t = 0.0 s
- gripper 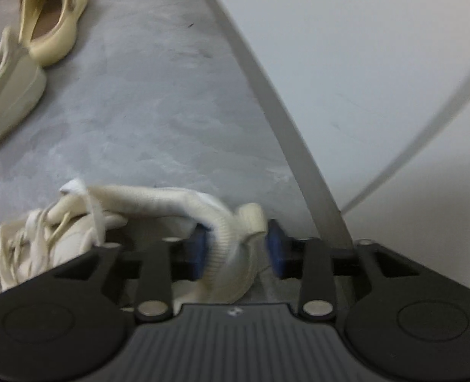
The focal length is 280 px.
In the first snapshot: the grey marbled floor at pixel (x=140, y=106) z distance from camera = 321 mm
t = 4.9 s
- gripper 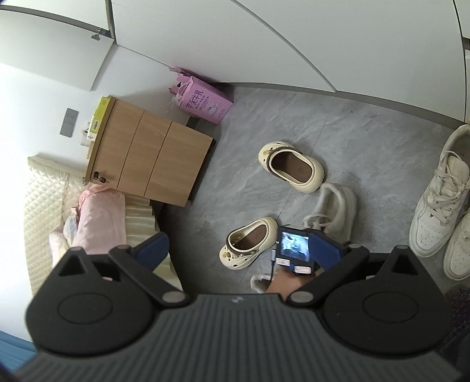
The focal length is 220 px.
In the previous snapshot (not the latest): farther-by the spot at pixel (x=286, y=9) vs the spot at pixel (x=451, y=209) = 65 mm
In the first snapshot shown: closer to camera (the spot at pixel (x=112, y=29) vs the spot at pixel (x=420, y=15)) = The spot at pixel (x=420, y=15)
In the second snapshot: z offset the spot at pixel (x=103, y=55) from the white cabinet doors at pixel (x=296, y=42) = 581 mm
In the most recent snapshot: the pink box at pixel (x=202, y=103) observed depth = 1053 mm
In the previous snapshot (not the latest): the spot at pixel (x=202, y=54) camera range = 357 mm
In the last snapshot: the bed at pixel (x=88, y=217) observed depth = 853 mm
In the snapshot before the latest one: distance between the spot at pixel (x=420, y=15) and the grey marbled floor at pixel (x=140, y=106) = 314 mm
